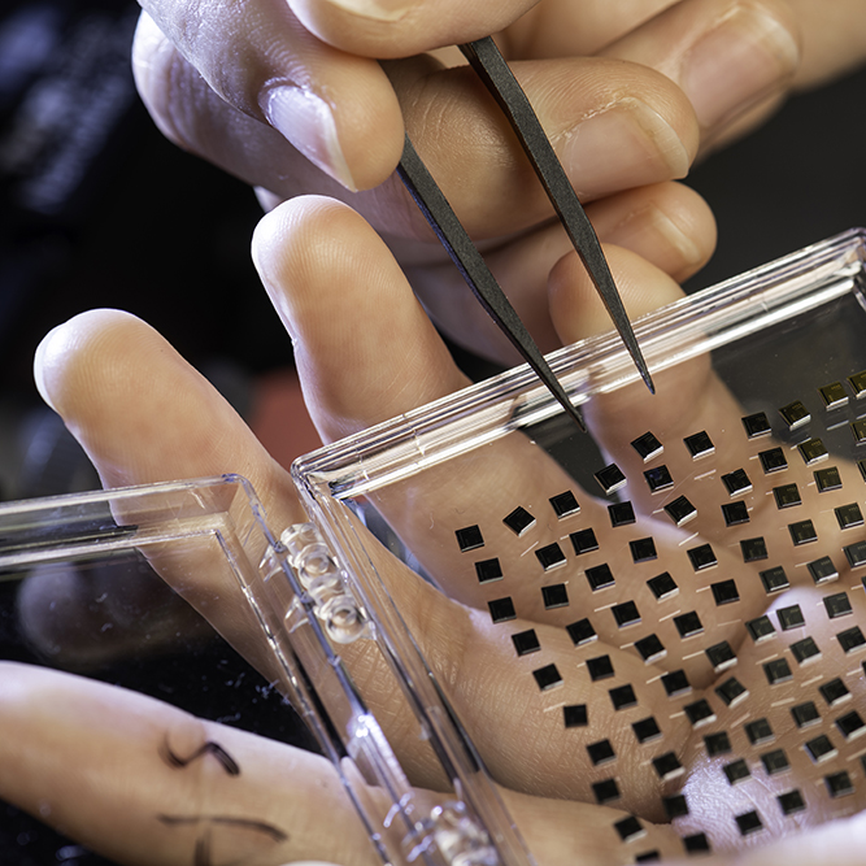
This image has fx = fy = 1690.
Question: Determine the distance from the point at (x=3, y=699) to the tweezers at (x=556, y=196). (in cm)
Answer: 8.5

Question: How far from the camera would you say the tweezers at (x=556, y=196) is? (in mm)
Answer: 201

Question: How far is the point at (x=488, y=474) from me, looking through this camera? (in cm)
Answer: 20.8

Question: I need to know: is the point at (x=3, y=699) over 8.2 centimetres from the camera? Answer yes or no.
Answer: yes

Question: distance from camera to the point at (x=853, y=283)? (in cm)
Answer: 21.7

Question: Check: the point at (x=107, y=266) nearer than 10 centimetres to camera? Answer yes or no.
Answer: no

